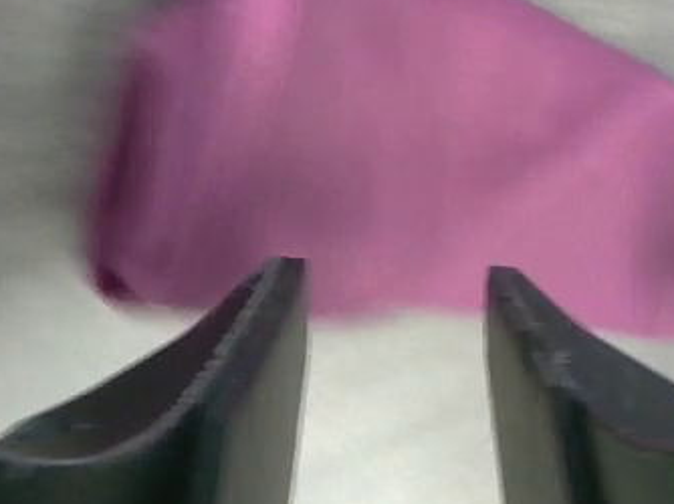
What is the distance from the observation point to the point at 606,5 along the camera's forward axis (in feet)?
0.784

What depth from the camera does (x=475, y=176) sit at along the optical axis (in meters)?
0.205

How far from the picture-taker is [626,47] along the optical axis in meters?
0.252

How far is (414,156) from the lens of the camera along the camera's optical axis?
190 mm

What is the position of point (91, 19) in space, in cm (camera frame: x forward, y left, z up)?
(15.0, 4.6, 4.4)

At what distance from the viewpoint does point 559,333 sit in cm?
10.4

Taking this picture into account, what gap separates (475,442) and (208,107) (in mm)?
160

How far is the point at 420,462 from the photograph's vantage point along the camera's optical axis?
0.824 feet

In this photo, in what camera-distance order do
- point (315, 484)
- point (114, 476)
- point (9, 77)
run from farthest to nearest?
point (315, 484) > point (9, 77) > point (114, 476)

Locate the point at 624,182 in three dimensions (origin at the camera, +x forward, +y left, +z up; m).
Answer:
(0.244, -0.091, 0.022)

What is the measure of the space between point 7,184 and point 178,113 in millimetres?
33

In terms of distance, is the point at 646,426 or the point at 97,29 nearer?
the point at 646,426

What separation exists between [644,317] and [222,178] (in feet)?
0.589

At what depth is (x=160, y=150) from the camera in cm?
15.7

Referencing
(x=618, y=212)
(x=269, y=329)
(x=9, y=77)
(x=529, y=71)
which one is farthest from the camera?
(x=618, y=212)

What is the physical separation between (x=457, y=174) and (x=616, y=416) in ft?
0.426

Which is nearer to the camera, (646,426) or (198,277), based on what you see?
(646,426)

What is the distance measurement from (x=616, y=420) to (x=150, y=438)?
4.2cm

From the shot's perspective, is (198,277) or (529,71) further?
(529,71)

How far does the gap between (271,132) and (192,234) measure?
0.086 feet

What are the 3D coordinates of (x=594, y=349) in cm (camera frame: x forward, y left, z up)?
(9.8, -3.2, -1.2)

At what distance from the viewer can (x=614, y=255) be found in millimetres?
253

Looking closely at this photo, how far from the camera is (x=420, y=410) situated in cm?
24.3
